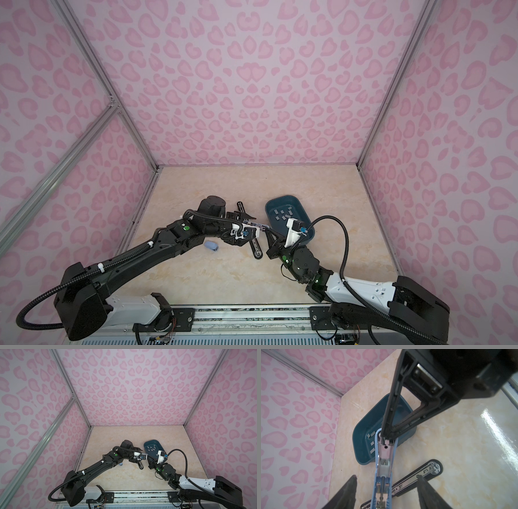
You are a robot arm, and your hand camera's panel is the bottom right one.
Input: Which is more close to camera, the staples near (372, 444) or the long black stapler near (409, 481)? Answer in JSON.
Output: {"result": "long black stapler"}
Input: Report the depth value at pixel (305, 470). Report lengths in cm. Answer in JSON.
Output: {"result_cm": 44.4}
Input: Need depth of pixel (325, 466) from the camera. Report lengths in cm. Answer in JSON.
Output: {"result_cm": 51.7}
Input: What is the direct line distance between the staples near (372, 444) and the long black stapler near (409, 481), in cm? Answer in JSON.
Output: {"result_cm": 19.2}
